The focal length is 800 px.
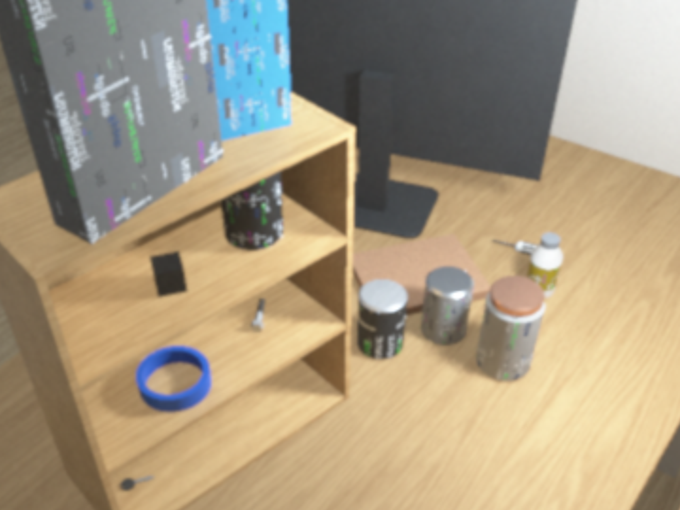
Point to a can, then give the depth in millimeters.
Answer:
(380,318), 1197 millimeters

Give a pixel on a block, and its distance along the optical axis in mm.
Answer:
(169, 274), 895 mm

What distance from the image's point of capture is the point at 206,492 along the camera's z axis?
1.05m

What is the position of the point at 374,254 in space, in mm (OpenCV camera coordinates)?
(61, 0, 1433)

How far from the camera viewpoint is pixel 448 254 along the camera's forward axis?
1.43 metres

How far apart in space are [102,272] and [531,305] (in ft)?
1.93

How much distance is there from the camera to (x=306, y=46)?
1.43m

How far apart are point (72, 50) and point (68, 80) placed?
0.079 feet

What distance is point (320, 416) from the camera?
116.3cm

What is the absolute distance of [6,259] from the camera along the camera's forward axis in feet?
2.49

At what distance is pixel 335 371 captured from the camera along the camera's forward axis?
117.4 centimetres

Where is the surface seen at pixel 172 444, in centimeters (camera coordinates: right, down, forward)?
(-23.8, 27.0, 111.2)

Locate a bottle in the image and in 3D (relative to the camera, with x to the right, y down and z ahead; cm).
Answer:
[546, 263], at (33.5, 1.6, 132.7)

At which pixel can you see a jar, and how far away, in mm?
[510, 327], 1149 mm

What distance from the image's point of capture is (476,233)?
1515 millimetres

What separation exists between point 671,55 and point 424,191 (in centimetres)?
51.4

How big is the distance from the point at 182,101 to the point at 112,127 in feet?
0.29

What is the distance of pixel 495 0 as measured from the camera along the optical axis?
4.173 ft
